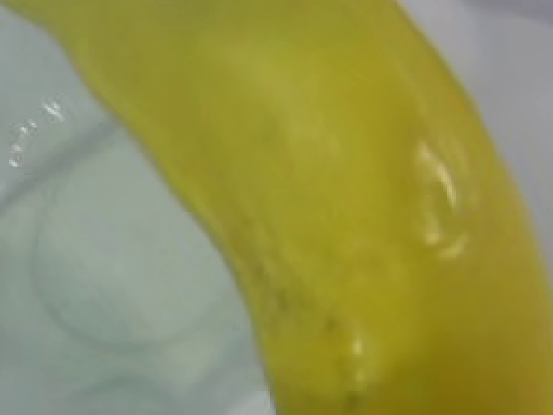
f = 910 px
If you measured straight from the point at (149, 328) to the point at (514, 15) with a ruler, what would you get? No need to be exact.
About 189 mm.
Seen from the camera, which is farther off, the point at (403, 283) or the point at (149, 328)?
The point at (149, 328), it's more distant.
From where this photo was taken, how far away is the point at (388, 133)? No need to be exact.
About 93 mm.
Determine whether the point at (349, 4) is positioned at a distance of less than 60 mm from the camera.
no
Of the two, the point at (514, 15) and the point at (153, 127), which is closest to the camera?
The point at (153, 127).
